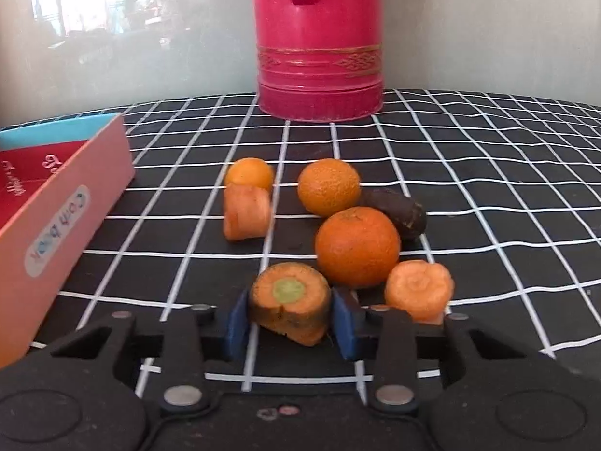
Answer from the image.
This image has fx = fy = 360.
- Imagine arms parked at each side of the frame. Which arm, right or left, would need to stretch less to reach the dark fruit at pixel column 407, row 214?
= right
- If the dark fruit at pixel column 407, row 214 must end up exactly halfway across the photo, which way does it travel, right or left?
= left
